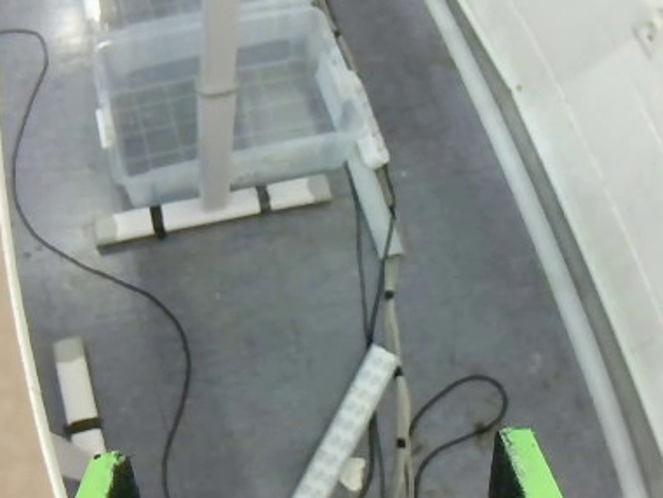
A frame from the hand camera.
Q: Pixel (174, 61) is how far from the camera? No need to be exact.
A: 1.4 m.
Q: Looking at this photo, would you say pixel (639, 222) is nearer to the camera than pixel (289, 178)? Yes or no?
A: Yes.
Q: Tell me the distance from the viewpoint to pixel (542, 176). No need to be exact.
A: 1.4 m.
